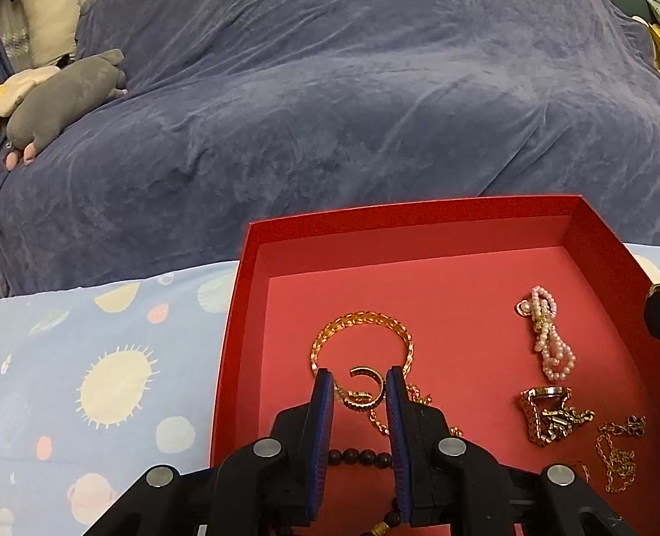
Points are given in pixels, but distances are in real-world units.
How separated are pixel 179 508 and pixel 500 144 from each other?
0.704m

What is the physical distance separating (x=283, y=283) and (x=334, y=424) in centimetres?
11.0

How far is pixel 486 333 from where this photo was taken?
0.199 metres

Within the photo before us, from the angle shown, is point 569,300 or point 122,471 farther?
point 569,300

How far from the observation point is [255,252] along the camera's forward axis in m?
0.226

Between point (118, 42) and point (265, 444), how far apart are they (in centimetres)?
142.9

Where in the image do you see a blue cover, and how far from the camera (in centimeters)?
(361, 80), 61.8 centimeters

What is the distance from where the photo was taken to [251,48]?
2.749 feet

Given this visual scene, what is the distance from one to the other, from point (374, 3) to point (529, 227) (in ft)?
2.956

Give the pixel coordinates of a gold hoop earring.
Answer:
(363, 390)

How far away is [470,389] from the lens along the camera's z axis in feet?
0.574

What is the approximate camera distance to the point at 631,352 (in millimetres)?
163

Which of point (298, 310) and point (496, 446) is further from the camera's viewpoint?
point (298, 310)

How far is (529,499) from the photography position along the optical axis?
5.8cm

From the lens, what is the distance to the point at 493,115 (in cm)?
57.6

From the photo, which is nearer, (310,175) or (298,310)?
(298,310)

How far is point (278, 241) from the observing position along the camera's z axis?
0.235 metres

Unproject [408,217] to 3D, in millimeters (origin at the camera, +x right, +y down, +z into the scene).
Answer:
(51, -34, 227)

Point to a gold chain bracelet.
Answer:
[352,319]

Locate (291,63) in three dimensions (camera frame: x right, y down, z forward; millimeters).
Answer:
(-106, -510, 777)
